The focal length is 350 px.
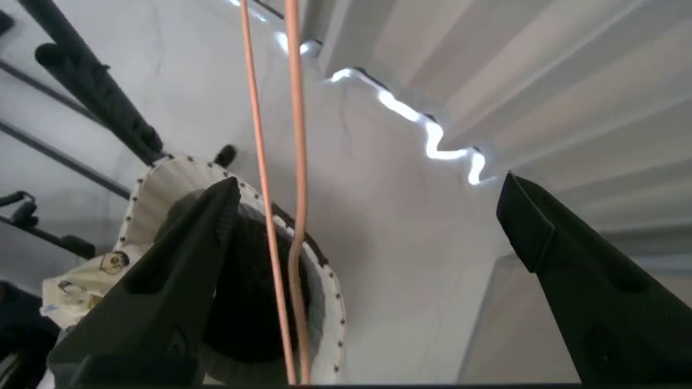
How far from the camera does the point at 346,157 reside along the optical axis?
1.18 m

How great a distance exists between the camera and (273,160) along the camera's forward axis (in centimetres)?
111.5

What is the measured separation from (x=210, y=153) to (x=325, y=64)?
0.46m

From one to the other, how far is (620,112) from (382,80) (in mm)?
680

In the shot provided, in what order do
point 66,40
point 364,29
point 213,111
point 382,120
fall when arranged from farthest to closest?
point 382,120 > point 213,111 > point 364,29 > point 66,40

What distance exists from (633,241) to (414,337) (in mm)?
735

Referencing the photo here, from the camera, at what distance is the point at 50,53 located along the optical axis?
1.044 ft

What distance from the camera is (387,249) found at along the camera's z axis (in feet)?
3.80

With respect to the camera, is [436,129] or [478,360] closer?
[478,360]

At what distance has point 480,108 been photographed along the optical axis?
40.11 inches

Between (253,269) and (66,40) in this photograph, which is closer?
(66,40)

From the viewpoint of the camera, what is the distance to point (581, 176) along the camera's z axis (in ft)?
3.56

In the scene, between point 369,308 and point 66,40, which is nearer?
point 66,40

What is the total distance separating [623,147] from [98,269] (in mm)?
1184

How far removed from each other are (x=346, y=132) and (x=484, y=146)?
479 millimetres

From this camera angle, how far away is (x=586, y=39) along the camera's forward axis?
66.9 cm

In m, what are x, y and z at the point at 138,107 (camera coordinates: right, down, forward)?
(-0.615, -0.267, 1.052)

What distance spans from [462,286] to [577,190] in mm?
504

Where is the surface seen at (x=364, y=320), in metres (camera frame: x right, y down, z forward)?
(0.071, 0.395, 1.104)

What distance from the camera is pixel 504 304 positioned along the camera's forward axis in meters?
1.11

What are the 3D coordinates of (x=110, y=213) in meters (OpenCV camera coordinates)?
(-0.651, 0.050, 0.977)

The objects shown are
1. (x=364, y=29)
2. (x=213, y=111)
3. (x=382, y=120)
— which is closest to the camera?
(x=364, y=29)

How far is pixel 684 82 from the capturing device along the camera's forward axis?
0.66m
